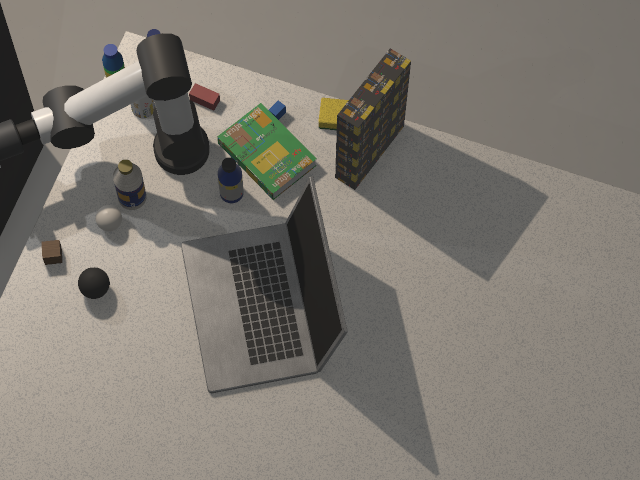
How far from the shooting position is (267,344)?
3.516 m

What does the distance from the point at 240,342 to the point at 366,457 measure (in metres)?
0.357

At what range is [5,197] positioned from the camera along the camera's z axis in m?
4.440

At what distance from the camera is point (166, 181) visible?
368.1 cm

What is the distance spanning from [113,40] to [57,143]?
1.267 m

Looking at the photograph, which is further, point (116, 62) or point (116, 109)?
point (116, 62)

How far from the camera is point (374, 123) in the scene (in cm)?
350.0

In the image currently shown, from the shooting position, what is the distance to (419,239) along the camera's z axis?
362.9 cm

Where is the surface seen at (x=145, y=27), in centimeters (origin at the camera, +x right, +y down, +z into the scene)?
(-49.3, -60.0, 476.6)

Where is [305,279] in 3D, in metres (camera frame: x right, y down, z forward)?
(-0.030, 0.082, 3.521)

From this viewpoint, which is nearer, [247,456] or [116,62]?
[247,456]

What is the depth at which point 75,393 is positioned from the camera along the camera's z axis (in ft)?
11.428

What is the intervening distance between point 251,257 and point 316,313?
22.1cm

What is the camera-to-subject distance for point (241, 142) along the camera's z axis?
12.082 ft

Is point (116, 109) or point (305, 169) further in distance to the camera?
point (305, 169)

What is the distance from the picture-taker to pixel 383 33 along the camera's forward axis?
476.2cm

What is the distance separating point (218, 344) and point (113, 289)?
0.853ft
